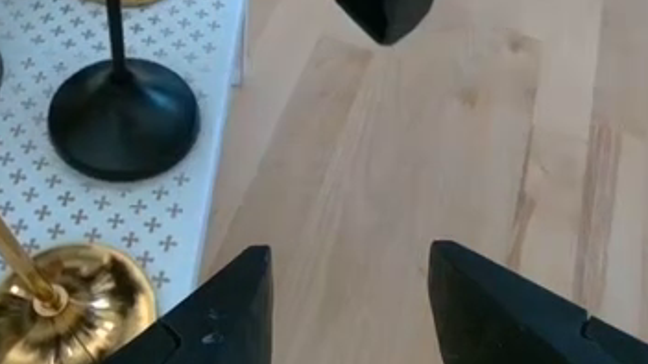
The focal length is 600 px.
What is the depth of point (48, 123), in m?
0.28
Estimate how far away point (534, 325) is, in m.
0.07
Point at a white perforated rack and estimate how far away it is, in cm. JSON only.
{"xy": [194, 30], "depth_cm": 32.2}
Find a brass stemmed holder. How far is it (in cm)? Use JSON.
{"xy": [65, 311], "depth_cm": 21.5}
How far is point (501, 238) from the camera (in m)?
0.43
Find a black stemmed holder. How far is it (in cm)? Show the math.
Pixel: (124, 115)
Endpoints: (48, 125), (152, 60)
Size in pixels = sqrt((152 - 48)^2 + (125 - 60)^2) = 123 px
Real size ≈ 5.7 cm
Distance = focal length * real size / size in pixels = 600 * 5.7 / 123 = 27.8 cm
